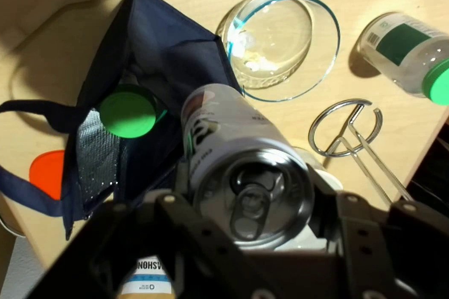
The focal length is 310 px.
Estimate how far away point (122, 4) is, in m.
0.435
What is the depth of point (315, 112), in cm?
58.2
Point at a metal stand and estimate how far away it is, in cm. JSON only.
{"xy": [345, 128], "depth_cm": 60.8}
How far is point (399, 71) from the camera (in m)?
0.419
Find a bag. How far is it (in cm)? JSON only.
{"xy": [164, 39], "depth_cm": 39.7}
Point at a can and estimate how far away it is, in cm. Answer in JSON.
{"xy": [225, 120], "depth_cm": 17.2}
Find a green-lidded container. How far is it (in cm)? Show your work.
Location: (128, 113)
Endpoints: (109, 132), (149, 92)
Span in the image = sqrt((149 - 109)^2 + (132 - 92)^2) = 57 px
Physical span ≈ 6.2 cm
Distance from the camera = focal length * physical span / span in the image = 310 * 6.2 / 57 = 33.7 cm
